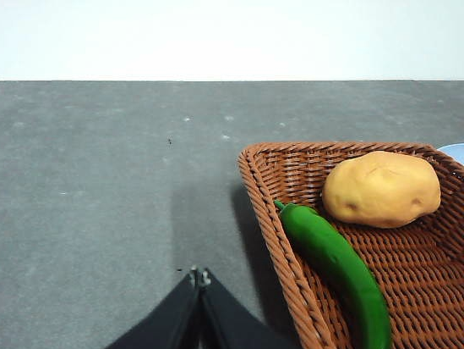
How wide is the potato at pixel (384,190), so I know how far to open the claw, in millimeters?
62 millimeters.
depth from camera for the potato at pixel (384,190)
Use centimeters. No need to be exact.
30 centimeters.
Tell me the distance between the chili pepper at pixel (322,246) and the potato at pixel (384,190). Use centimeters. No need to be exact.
8 centimeters.
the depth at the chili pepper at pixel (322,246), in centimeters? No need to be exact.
27 centimeters.
